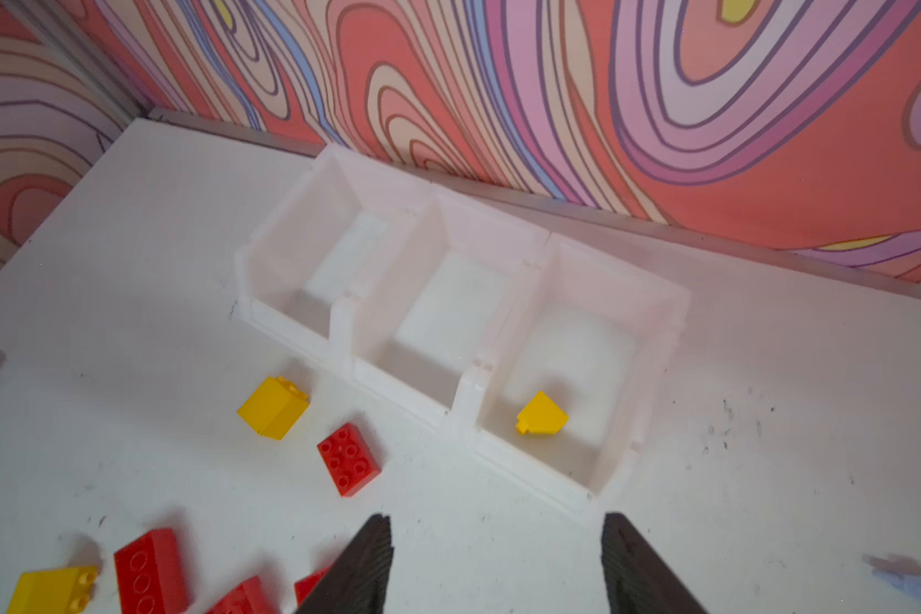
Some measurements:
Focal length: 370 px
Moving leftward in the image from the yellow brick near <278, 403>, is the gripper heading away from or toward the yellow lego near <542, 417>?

Away from.

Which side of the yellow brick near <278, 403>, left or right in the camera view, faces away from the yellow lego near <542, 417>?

Left.

